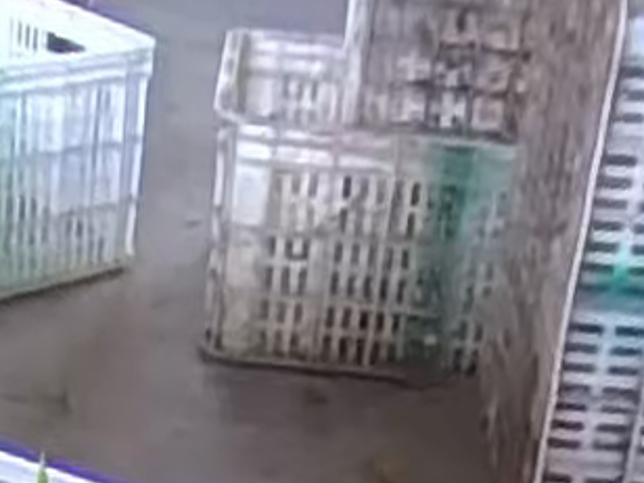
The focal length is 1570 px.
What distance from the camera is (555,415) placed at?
4.229 ft

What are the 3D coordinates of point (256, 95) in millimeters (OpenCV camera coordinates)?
(-79, -174, 1872)

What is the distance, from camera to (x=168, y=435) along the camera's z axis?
1.463m

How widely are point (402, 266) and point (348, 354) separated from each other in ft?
0.405

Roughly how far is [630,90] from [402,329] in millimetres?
546

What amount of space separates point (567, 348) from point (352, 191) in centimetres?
36.8

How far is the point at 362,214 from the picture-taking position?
1.575 m

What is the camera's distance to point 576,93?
133.2 centimetres

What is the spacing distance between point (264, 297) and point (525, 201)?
321 millimetres

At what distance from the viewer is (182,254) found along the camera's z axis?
6.056ft

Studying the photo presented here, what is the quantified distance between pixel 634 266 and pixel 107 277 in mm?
713

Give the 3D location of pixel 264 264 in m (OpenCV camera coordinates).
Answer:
(-0.059, 0.024, 1.604)

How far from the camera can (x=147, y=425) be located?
4.774ft

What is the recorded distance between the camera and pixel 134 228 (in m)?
1.753

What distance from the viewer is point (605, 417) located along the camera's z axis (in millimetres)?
1288

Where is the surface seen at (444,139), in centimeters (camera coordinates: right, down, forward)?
(12.2, -10.2, 157.6)

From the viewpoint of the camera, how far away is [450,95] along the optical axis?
5.084ft

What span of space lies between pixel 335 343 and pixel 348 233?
131 mm
